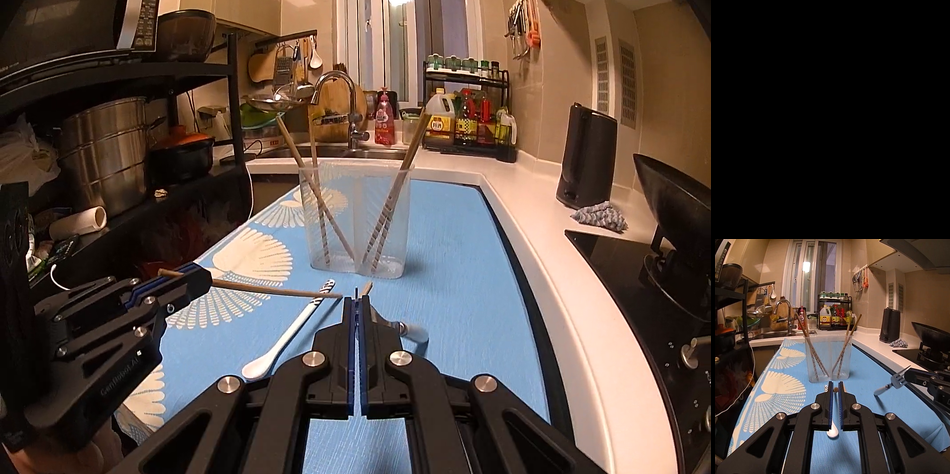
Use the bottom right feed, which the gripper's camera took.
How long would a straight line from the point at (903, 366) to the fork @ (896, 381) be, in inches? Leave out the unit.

10.2

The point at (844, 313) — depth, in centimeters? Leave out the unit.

124.8

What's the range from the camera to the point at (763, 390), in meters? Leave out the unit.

0.285

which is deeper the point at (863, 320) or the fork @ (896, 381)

point at (863, 320)

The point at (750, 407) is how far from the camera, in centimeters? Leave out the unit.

20.9

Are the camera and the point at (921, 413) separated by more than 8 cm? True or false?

True.

